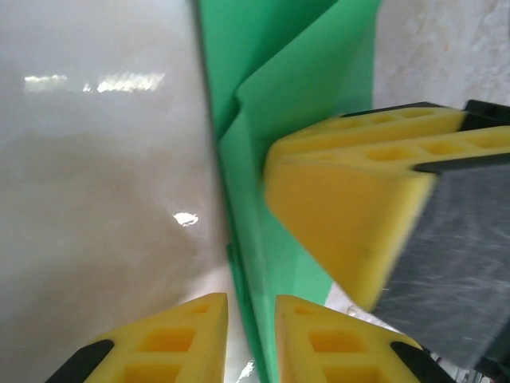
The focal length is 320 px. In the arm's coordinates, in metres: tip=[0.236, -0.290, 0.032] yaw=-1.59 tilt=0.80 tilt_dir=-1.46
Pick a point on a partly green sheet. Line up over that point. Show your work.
Partly green sheet: pixel (291, 63)
Spot straight below the gripper: (213, 281)
Gap right in the image: about 0.033 m
Gap up in the image: about 0.069 m
Image right, in the arm's axes = (cos(yaw), sin(yaw)) = (cos(-1.59), sin(-1.59)) = (-0.019, -1.000)
Image up, in the arm's axes = (-sin(yaw), cos(yaw)) = (1.000, -0.019)
Move = gap right * image right + gap up * image up = 0.033 * (-0.019, -1.000) + 0.069 * (1.000, -0.019) = (0.068, -0.034) m
Target = tip + move = (0.236, -0.290) + (0.068, -0.034) = (0.304, -0.324) m
Length of the move = sqrt(0.068^2 + (-0.034)^2) = 0.076 m
Lined up before the move (within 0.02 m)? 0.076 >= 0.02, so no
